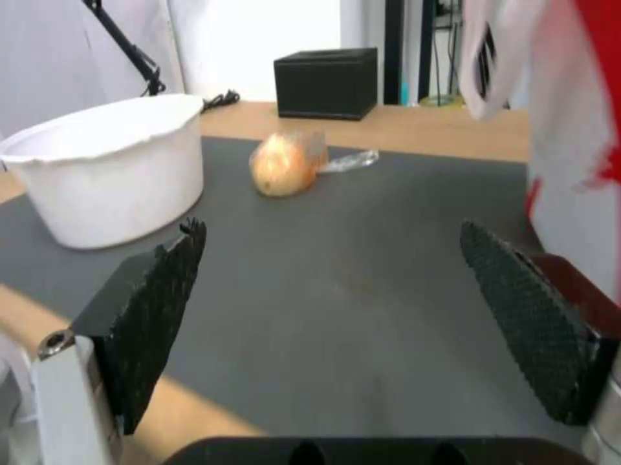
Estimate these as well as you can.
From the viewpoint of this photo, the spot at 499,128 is 0.545m away.
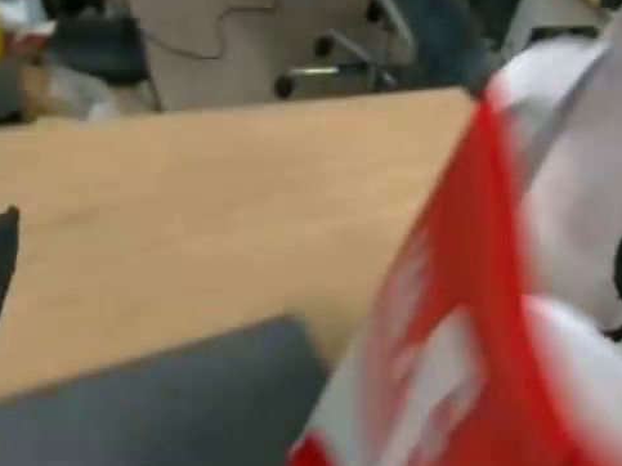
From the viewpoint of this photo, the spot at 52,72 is 1.712m away.
